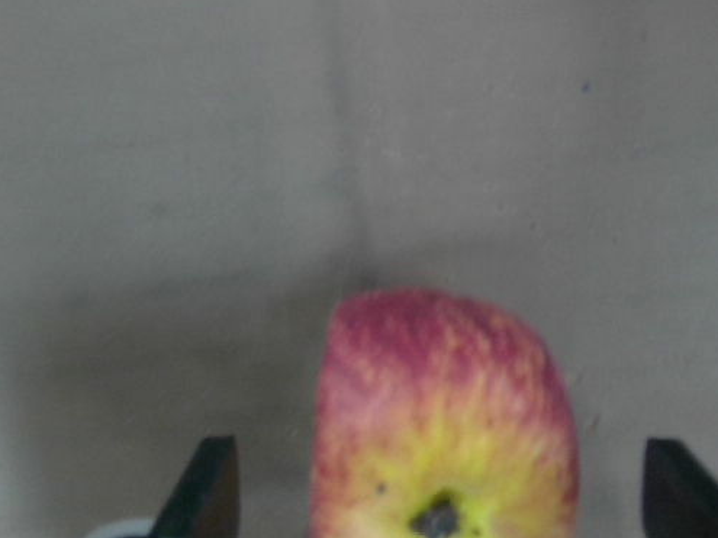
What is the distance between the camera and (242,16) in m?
0.166

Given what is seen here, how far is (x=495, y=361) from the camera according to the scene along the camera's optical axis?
0.124 m

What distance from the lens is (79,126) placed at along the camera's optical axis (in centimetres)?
17.1

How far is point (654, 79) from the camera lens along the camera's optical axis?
0.555 ft

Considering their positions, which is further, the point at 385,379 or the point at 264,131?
the point at 264,131

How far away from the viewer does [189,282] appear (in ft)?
0.585

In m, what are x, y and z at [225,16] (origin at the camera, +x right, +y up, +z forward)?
(-0.033, 0.063, 0.166)

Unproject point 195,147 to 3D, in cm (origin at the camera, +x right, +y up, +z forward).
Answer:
(-4.2, 3.1, 17.2)

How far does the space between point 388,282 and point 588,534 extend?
92 millimetres

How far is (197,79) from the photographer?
169 mm

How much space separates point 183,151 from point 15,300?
60 millimetres

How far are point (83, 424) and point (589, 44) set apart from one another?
0.547 feet

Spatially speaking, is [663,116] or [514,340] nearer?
[514,340]

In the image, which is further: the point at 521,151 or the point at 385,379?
the point at 521,151

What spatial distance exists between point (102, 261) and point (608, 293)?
13.4 cm

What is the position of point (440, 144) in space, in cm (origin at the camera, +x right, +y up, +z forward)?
(2.1, 3.2, 17.2)

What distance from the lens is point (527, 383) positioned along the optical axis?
0.124m

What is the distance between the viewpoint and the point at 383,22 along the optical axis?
16.7 centimetres

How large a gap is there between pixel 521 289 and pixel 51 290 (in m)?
0.124

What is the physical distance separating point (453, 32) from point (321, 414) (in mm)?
100

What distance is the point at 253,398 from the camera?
0.184 metres
